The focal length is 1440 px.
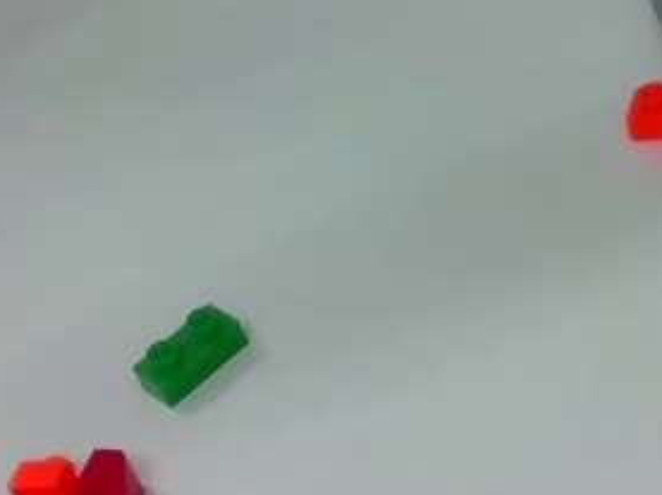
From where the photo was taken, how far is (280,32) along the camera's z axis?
1.861 ft

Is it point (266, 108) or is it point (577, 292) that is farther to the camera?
point (266, 108)

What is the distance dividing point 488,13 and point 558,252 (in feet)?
0.462

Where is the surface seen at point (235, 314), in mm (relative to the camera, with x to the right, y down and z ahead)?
(-29, 20, 444)

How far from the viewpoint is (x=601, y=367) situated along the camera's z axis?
1.244 ft

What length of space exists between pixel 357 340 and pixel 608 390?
7.9cm

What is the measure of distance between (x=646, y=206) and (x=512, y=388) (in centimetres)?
7.5

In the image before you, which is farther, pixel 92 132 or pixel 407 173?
pixel 92 132

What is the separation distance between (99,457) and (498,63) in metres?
0.202

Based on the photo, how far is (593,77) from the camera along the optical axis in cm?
47.6

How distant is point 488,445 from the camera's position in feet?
1.221

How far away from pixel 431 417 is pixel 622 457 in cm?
5.4

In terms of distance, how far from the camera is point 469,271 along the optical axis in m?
0.425

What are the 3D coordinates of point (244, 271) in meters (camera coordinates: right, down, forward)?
(-0.027, 0.008, 0.459)

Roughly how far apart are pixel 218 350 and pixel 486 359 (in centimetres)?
8.1

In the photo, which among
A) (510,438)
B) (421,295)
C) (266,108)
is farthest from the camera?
(266,108)

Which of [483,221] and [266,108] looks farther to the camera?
[266,108]

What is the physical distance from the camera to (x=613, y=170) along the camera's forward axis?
438 mm

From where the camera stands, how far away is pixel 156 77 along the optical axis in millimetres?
571

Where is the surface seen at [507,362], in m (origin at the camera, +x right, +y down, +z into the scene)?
(0.048, 0.031, 0.392)

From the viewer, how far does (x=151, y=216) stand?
1.640 ft

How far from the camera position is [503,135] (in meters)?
0.470

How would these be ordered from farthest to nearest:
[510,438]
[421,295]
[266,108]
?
[266,108], [421,295], [510,438]
